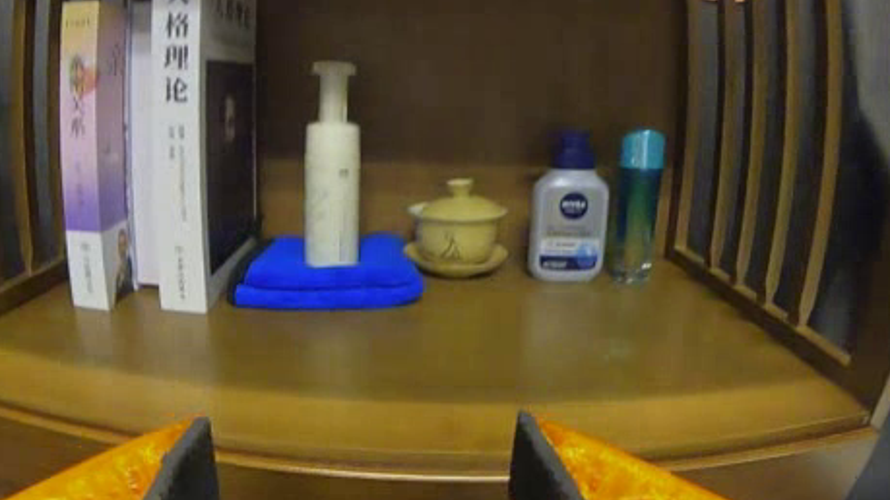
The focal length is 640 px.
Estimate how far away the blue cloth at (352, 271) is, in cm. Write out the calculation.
Physical size ≈ 12.0 cm
Edges: (244, 276), (416, 269)
Size in pixels = √((416 - 244)² + (276 - 269)²) = 172 px
Distance from the camera = focal length · physical size / size in pixels = 640 · 12.0 / 172 = 44.7 cm
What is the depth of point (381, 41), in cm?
56.5
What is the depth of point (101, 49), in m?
0.378
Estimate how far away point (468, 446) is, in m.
0.259
